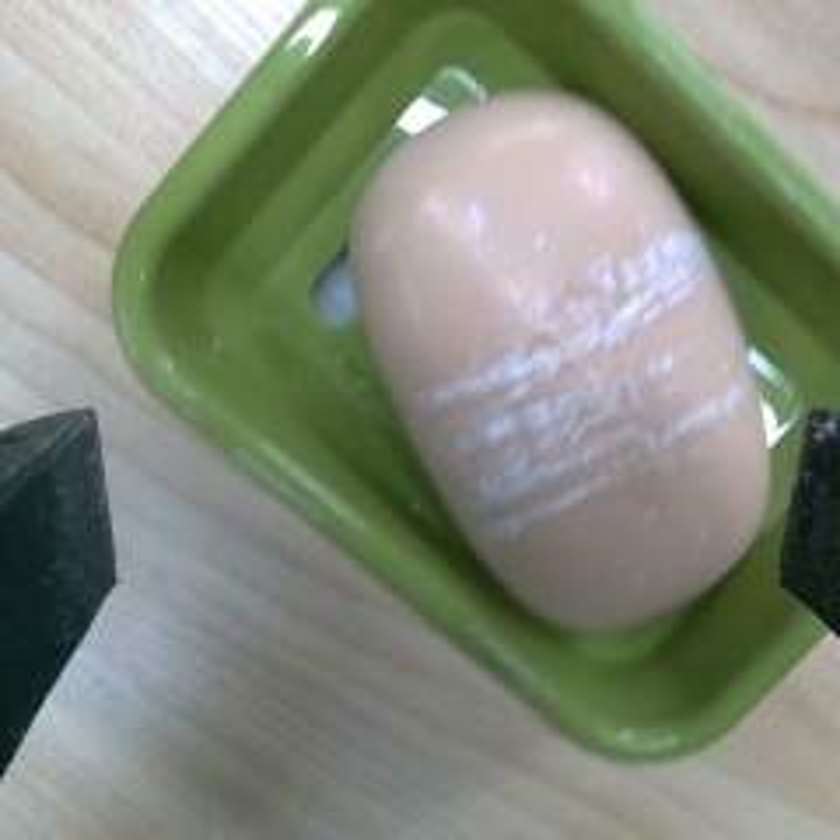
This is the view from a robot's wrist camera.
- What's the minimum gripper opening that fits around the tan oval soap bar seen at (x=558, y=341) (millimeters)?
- 53 mm
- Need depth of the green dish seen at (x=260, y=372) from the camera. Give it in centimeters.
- 13.4 cm
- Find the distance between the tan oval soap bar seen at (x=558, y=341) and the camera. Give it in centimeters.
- 11.0 cm
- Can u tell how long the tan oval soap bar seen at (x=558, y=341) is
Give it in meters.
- 0.085 m
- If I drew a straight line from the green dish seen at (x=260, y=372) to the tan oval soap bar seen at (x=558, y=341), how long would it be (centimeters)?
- 5.3 cm
